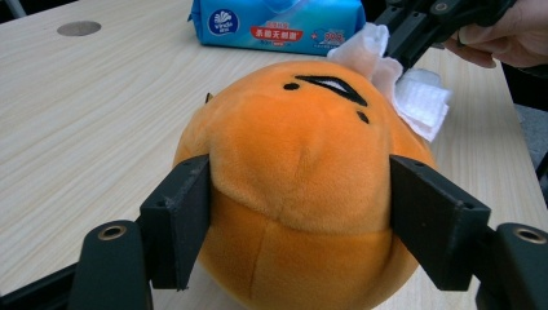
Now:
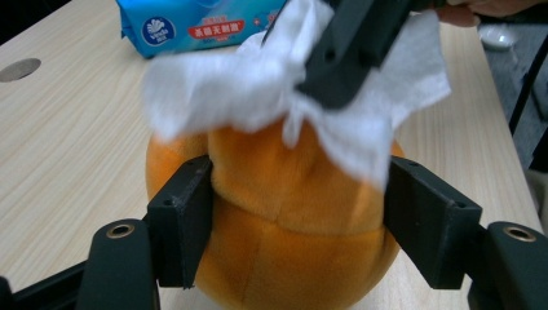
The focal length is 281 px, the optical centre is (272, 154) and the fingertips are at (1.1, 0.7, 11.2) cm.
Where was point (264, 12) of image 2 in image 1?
[323, 29]
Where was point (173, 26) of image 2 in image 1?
[239, 21]
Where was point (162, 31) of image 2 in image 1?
[227, 23]
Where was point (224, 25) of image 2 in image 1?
[284, 31]
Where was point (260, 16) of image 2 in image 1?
[318, 31]
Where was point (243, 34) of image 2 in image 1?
[298, 44]
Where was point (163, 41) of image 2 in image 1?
[224, 33]
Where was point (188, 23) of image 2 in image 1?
[252, 22]
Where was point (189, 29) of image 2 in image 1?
[252, 27]
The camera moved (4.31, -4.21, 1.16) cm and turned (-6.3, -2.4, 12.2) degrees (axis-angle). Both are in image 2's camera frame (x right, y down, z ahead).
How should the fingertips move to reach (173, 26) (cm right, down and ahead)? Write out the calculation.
Match in image 1: (239, 21)
Lens distortion: small
Corrected for the turn = (239, 21) rotated by (6.3, 2.4, -12.2) degrees = (217, -8)
Disparity in x = 217 - 173 = 44 px
Pixels from centre = 217 - 272 = -55 px
Depth = (focal length * move right - pixels from centre * move ahead) / disparity = (281 * 4.31 - (-55) * 1.16) / 44 = (1211.11 - (-63.8)) / 44 = 1274.91 / 44 = 29.0 cm
Right of the camera: about -10.3 cm
Down from the camera: about -13.3 cm
From the fingertips = (right, down, depth) - fingertips = (-10.3, -13.3, 29.0) - (1.1, 0.7, 11.2) = (-11.4, -14.0, 17.8) cm
Is that point where the fingertips would close? no
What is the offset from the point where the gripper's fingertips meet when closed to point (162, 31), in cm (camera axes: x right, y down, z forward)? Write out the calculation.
Match in image 1: (227, 23)
Lens distortion: small
Corrected for the turn = (227, 23) rotated by (6.3, 2.4, -12.2) degrees = (205, -3)
Disparity in x = 205 - 162 = 43 px
Pixels from centre = 205 - 272 = -67 px
Depth = (focal length * move right - pixels from centre * move ahead) / disparity = (281 * 4.31 - (-67) * 1.16) / 43 = (1211.11 - (-77.72)) / 43 = 1288.83 / 43 = 30.0 cm
Right of the camera: about -11.9 cm
Down from the camera: about -13.3 cm
From the fingertips = (right, down, depth) - fingertips = (-11.9, -13.3, 30.0) - (1.1, 0.7, 11.2) = (-13.0, -14.0, 18.8) cm
Is that point where the fingertips would close? no
